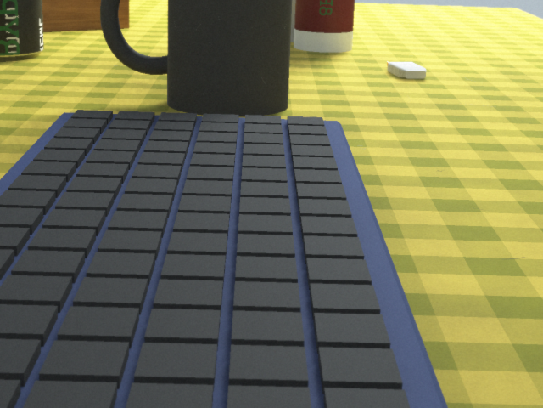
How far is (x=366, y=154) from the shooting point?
0.459 m

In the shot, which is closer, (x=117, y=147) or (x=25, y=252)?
(x=25, y=252)

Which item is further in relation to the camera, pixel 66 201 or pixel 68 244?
pixel 66 201

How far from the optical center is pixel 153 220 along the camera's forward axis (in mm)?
297

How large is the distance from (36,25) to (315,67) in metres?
0.196

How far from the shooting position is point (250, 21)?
0.517 m

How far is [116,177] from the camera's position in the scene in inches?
13.57

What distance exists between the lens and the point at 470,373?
9.62 inches

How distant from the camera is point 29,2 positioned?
680 millimetres

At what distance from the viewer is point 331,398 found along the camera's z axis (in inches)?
7.61

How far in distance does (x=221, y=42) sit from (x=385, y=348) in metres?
0.328

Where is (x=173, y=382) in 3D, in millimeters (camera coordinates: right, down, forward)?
(-20, 36, 200)

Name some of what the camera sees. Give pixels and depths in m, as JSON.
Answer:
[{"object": "keyboard", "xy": [200, 270], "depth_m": 0.258}]

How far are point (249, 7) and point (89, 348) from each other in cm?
33.3

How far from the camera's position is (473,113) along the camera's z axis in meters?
0.562

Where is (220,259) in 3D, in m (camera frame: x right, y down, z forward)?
(-0.014, 0.015, 0.267)

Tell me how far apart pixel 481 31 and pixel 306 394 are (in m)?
0.814

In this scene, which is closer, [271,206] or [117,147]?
[271,206]
